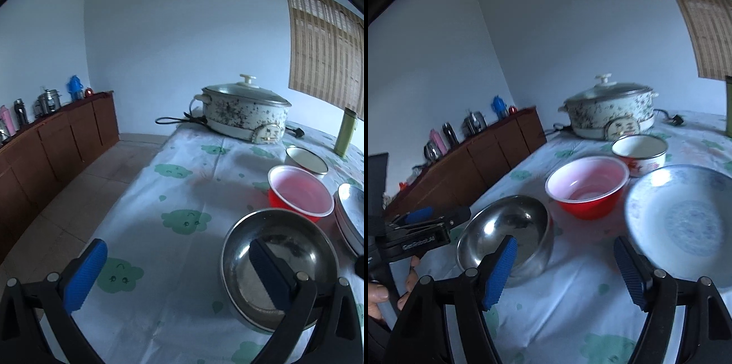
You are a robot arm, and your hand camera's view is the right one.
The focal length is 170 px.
distance from camera to the steel bowl at (507, 224)?
Options: 227mm | 124mm
-> 227mm
distance from camera to the white enamel bowl at (639, 151)?
Options: 128mm | 82mm | 313mm | 201mm
-> 313mm
distance from camera to point (616, 288)?
Options: 139mm | 371mm | 227mm
-> 139mm
